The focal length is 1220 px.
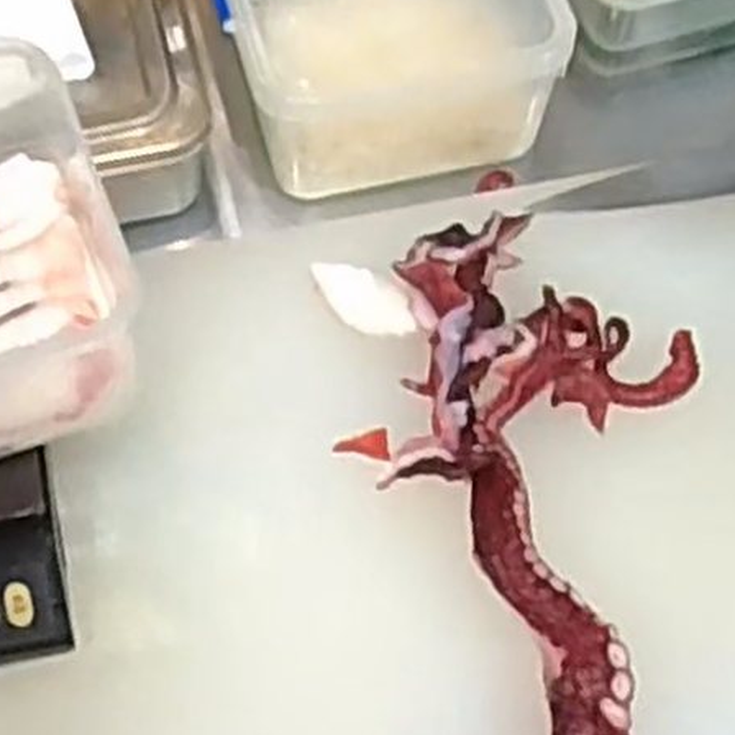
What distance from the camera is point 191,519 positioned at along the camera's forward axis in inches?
20.63

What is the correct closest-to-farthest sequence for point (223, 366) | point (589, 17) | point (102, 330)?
point (102, 330), point (223, 366), point (589, 17)

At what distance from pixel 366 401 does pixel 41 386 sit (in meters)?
0.15

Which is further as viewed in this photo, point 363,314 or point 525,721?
point 363,314

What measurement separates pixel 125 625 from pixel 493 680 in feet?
0.51

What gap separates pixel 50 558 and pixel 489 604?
183mm

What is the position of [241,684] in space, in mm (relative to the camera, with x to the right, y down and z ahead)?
(-52, 132, 495)

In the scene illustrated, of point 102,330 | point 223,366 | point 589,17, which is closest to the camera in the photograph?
point 102,330

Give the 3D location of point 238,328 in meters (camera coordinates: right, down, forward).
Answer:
(-0.061, -0.018, 0.573)

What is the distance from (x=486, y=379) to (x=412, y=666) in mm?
137

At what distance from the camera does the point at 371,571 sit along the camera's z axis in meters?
0.52

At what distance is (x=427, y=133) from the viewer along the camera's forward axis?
646 mm

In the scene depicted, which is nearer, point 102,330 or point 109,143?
point 102,330

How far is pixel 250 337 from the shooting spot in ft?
1.88

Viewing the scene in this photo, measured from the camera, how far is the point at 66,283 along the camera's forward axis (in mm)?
518

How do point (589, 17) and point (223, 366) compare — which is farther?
point (589, 17)

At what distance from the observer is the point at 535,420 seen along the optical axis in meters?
0.56

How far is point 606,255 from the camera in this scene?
1.979 ft

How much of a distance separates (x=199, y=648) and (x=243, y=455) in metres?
0.09

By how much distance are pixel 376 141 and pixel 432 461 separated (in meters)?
0.19

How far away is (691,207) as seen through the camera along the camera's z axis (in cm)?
61.7

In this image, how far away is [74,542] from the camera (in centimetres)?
51.2

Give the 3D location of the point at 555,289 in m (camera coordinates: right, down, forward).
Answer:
(0.088, -0.036, 0.590)
